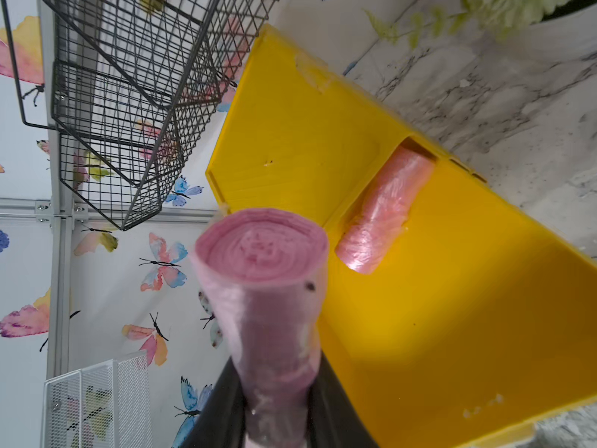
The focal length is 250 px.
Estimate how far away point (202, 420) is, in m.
0.065
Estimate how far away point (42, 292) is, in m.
0.490
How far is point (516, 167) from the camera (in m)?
0.272
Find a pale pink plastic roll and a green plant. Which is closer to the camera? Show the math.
Pale pink plastic roll: at (401, 178), depth ≈ 18.4 cm
Green plant: at (503, 17), depth ≈ 15.9 cm
Comparison: 15.9 < 18.4
Closer to the camera: green plant
